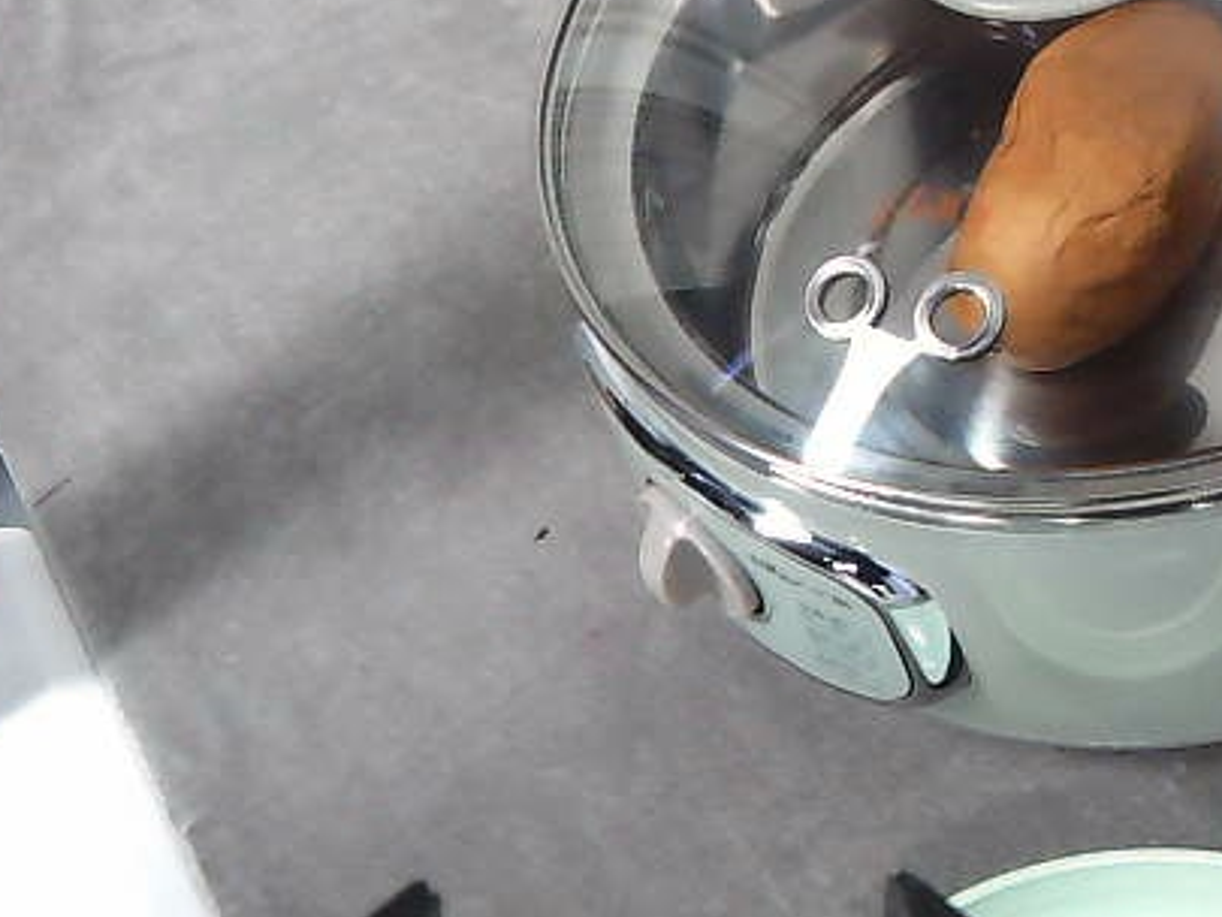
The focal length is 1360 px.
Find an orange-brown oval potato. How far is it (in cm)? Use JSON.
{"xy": [1102, 188], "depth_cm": 30.5}
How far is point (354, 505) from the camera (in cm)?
47.2
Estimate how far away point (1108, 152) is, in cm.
30.6
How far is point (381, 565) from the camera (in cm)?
45.7
